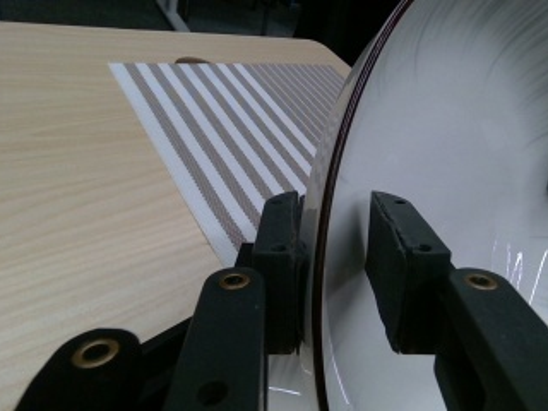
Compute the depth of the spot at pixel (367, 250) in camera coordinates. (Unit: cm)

10.1 centimeters

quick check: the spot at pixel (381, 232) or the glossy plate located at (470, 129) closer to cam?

the spot at pixel (381, 232)

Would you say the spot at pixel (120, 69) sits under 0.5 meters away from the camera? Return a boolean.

true

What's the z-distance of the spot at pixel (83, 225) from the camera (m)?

0.240 meters

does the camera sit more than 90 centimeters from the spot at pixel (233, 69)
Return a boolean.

false

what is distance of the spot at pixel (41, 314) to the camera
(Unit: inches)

7.8 inches

